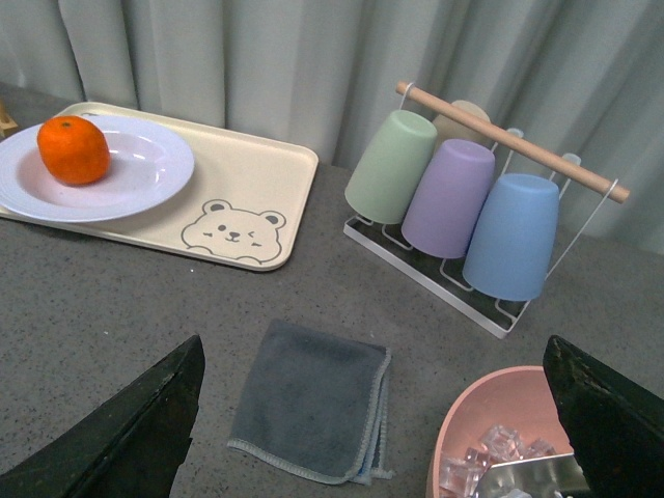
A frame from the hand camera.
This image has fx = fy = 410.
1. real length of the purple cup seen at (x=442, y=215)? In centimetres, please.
11.8
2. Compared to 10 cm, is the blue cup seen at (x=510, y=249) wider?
No
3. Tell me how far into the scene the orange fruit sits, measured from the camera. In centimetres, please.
46.6
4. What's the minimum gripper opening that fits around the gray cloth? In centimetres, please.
12.4
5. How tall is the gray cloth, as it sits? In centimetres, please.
2.5
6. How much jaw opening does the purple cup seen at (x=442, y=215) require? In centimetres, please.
6.5
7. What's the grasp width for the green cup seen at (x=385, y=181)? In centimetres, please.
6.7
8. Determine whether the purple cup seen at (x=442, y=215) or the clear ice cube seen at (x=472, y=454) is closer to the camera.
clear ice cube
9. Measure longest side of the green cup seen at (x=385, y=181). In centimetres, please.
12.1
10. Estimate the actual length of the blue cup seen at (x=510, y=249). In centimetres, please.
11.8
